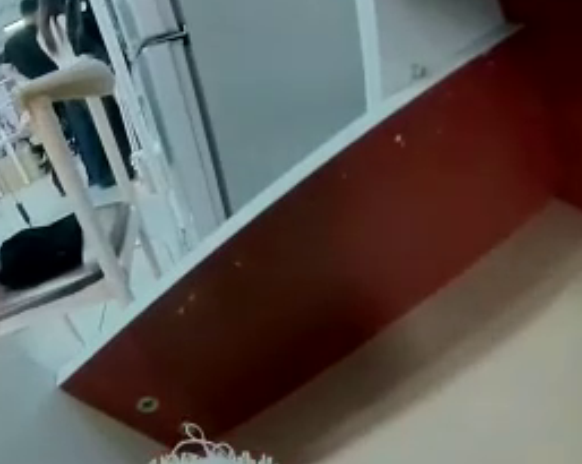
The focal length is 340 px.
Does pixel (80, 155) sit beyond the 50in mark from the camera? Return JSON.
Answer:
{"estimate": true}
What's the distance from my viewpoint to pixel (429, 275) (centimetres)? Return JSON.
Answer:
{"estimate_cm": 18.5}
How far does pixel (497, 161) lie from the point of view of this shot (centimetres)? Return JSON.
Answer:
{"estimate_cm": 17.3}
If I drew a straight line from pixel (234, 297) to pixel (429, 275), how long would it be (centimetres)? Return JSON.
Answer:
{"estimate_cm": 10.5}
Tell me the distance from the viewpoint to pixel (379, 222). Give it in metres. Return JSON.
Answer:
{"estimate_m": 0.163}
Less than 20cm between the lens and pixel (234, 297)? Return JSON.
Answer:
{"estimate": true}
